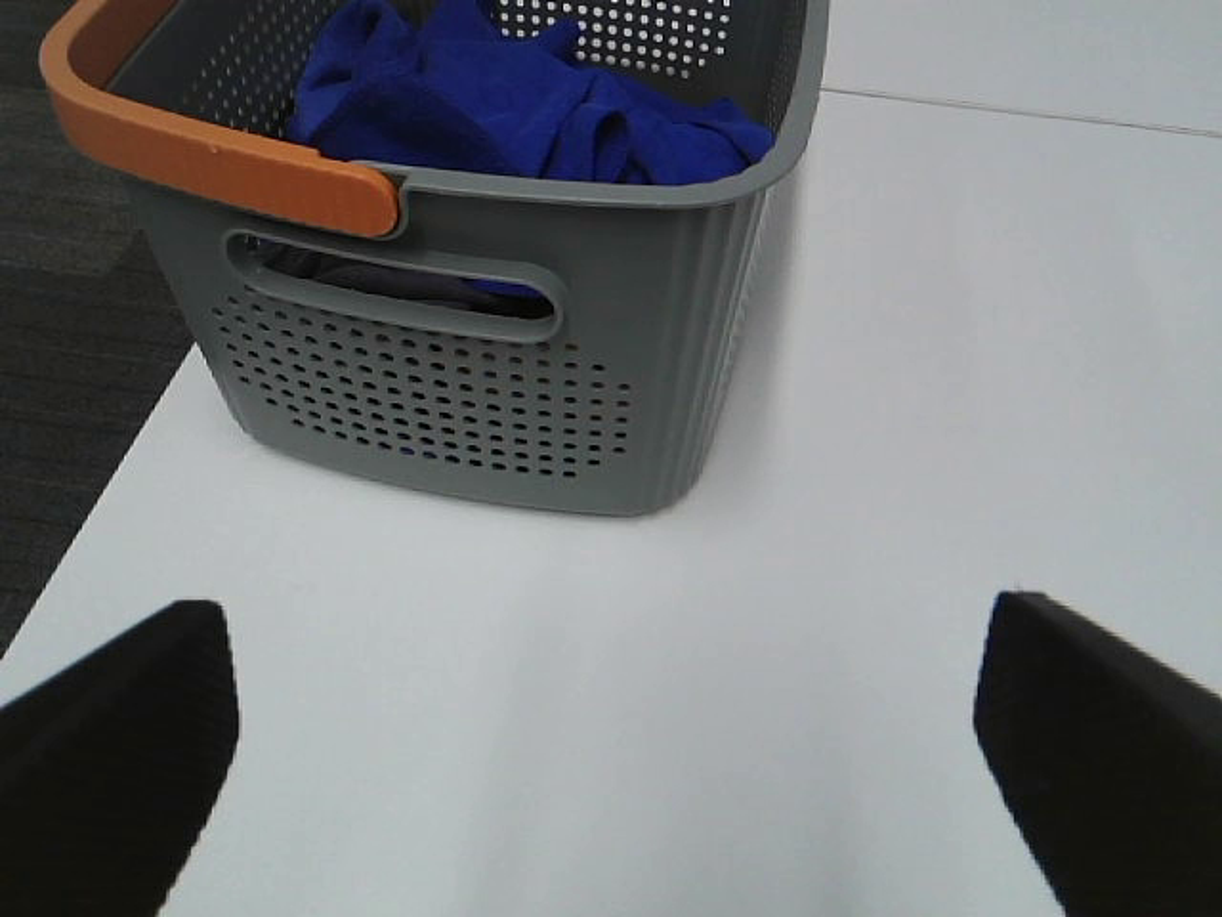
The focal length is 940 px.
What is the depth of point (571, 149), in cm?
43.5
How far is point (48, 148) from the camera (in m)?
1.753
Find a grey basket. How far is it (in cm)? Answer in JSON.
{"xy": [480, 383], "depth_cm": 36.1}
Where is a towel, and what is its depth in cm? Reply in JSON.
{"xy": [518, 98], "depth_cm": 48.9}
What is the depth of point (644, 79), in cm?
63.3
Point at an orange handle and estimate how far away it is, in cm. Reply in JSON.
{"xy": [193, 161], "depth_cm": 29.4}
